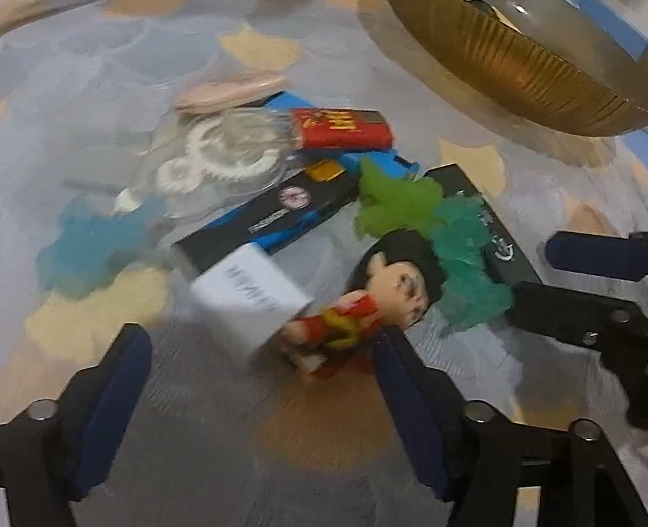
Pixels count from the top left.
In this picture, how far from the camera is the spot at pixel (17, 98)?
149mm.

Find the distance between the spot at pixel (380, 33) and the camera.
260mm.

Estimate how far the spot at pixel (306, 265) lies from the spot at pixel (429, 424) in the physical scene.
82mm.

Looking at this photo, what's the depth of the spot at pixel (429, 424)?
80mm.

i need the depth for the spot at pixel (420, 171)
189mm.

Depth to the spot at pixel (28, 399), please.
98mm.

Distance of the spot at pixel (75, 163) from the lens?
144mm.

Give me the depth of the spot at pixel (306, 265).
149mm.

